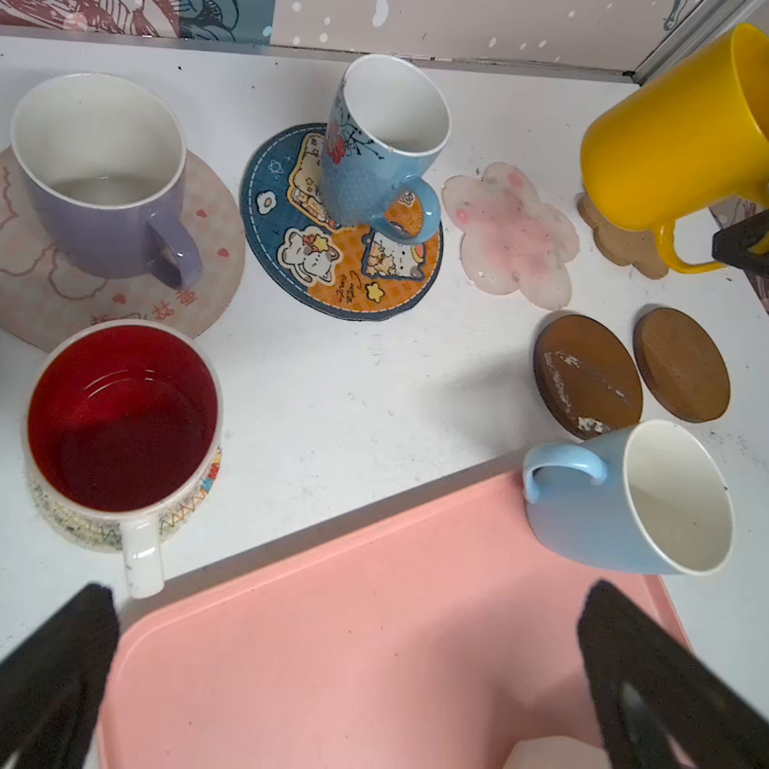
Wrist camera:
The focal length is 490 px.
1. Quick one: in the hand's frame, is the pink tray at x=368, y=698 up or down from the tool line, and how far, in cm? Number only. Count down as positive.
22.1
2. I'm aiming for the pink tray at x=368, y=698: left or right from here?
right
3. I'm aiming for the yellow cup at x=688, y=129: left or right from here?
right
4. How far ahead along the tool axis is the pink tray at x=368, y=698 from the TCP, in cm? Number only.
9.9
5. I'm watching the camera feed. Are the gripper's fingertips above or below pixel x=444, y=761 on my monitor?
above
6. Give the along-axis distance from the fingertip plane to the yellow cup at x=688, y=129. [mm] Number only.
217
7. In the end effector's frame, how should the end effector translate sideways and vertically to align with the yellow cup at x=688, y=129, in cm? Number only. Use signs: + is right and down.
[18.6, -5.9]
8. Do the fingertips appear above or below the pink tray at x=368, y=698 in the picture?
above
